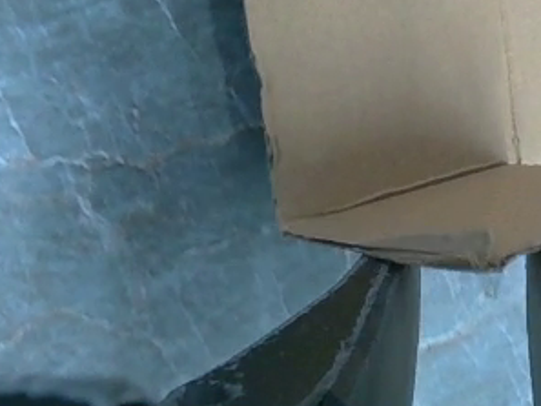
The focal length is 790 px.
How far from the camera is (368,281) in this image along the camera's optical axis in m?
0.11

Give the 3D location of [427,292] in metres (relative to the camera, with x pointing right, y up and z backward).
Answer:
(0.035, -0.020, -0.173)

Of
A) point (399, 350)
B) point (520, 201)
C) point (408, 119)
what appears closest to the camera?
point (399, 350)

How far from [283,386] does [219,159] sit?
8.5 cm

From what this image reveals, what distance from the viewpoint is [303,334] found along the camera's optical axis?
0.10 meters

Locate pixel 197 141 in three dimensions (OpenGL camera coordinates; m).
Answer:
(-0.013, 0.012, -0.157)

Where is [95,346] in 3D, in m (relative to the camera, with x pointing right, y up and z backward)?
(-0.030, -0.026, -0.159)

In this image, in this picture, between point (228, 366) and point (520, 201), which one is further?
point (520, 201)

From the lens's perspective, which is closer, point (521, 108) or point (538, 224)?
point (538, 224)

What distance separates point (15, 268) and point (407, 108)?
78 millimetres

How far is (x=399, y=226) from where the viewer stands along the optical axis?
13.9 cm

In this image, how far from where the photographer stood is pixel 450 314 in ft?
0.58

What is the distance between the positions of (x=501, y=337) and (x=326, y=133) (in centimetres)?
6.5

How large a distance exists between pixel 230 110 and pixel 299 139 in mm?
14

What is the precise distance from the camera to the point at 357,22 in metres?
0.16

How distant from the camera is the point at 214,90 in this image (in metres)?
0.16

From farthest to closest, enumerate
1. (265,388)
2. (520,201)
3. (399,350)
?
(520,201) > (399,350) > (265,388)

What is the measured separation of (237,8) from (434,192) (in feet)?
0.17

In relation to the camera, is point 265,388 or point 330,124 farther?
point 330,124

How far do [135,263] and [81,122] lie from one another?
0.090 ft

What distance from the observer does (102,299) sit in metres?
0.16

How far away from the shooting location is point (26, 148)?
0.496 ft

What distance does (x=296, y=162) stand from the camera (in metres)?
0.16
